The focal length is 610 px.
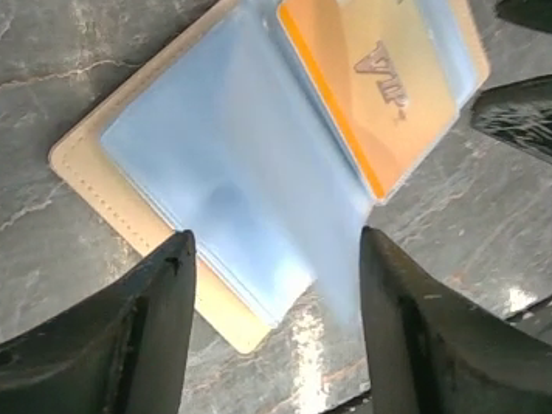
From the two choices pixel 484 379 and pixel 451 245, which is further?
pixel 451 245

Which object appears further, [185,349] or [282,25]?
[282,25]

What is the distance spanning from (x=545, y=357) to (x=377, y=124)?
0.15 meters

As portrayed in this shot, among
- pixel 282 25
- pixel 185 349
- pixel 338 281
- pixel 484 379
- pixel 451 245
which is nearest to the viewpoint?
pixel 484 379

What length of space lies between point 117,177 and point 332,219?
0.09 metres

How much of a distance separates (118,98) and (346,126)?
8.2 centimetres

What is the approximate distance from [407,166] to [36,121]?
138 mm

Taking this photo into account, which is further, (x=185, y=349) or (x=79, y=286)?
(x=79, y=286)

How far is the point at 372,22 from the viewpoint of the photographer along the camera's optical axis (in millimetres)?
210

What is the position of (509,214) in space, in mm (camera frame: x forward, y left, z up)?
(304, -117, -4)

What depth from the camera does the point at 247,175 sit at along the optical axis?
0.20 metres

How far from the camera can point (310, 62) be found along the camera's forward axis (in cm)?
20.1

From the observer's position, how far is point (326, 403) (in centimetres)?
26.8

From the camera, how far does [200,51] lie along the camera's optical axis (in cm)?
18.2

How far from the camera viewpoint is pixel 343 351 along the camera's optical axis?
264mm

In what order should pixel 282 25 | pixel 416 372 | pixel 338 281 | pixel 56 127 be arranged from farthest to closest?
1. pixel 338 281
2. pixel 282 25
3. pixel 56 127
4. pixel 416 372

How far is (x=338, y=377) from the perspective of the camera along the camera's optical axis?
268 millimetres

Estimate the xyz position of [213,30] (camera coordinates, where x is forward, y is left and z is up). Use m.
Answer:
(0.182, 0.019, 0.054)

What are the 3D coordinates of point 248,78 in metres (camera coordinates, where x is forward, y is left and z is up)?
(0.192, 0.009, 0.041)

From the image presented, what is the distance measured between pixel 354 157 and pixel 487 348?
14.7 cm

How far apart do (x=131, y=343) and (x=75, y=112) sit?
0.333ft

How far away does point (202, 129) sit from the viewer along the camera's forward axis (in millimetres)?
191

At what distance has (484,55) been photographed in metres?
0.26
